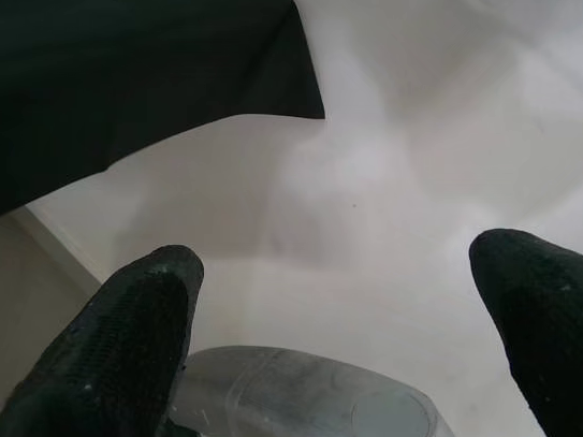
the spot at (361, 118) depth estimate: 403 millimeters
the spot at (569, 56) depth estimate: 288 millimeters
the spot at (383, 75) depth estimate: 364 millimeters
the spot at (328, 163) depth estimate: 457 millimeters
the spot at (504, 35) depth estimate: 300 millimeters
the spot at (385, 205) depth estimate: 446 millimeters
